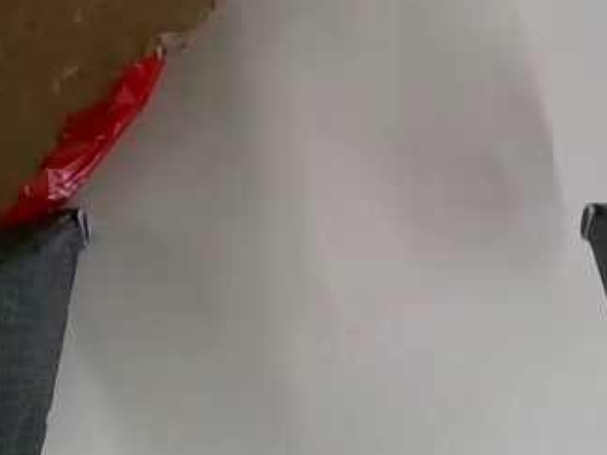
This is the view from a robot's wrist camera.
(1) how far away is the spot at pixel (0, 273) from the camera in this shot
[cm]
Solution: About 7.3 cm.
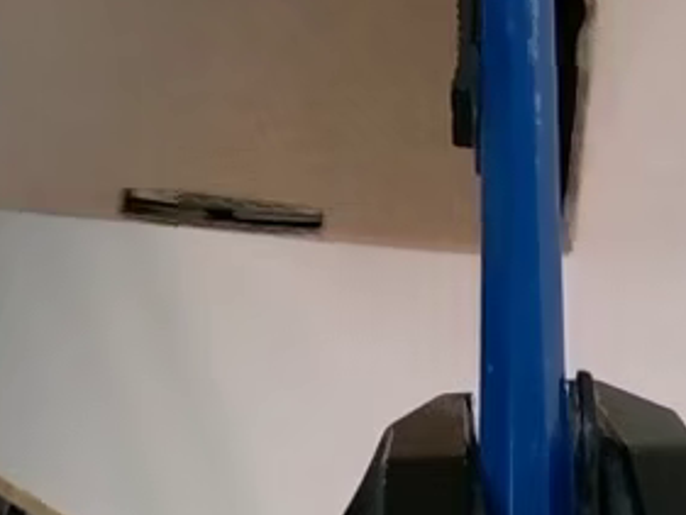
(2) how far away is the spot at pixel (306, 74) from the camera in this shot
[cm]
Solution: About 14.3 cm.
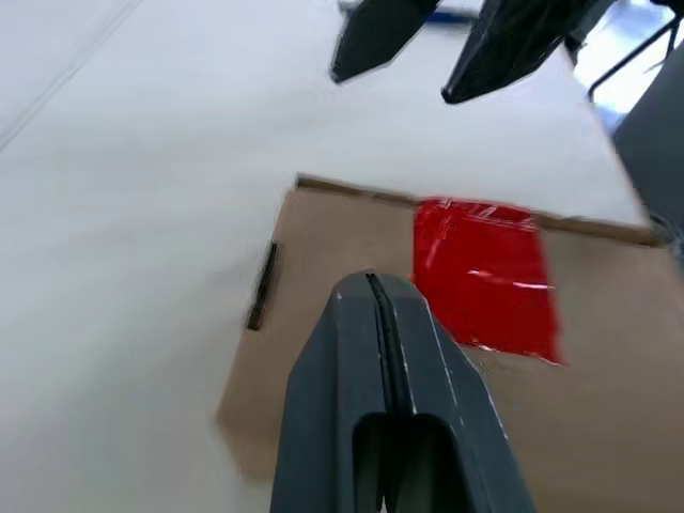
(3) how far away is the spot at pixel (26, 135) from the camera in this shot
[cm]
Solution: About 26.5 cm.
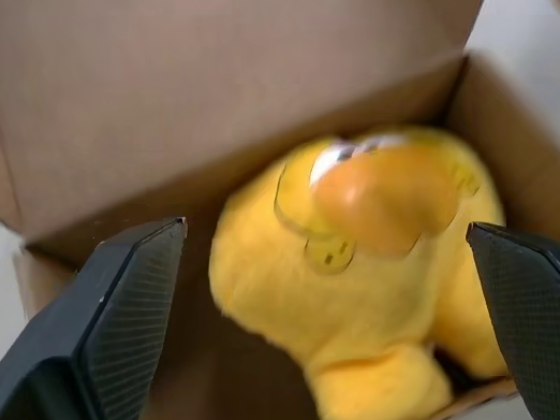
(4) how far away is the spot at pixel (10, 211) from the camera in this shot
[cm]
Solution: About 14.5 cm.
